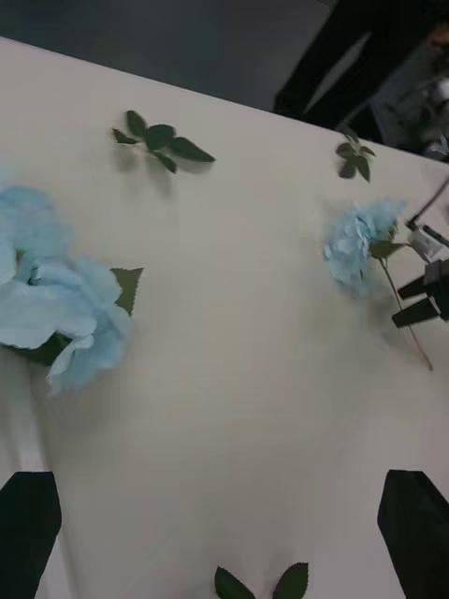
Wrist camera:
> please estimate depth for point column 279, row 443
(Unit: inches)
From the viewpoint of this photo, point column 279, row 443 is 16.0 inches away.
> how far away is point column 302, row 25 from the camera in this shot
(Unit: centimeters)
Point column 302, row 25 has a depth from the camera of 248.9 centimeters.
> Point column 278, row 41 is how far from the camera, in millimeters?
Point column 278, row 41 sits 2234 millimeters from the camera.
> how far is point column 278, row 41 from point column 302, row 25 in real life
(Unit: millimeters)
Point column 302, row 25 and point column 278, row 41 are 439 millimeters apart.
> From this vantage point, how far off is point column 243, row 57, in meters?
The depth of point column 243, row 57 is 1.964 meters.
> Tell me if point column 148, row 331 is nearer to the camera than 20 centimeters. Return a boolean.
False
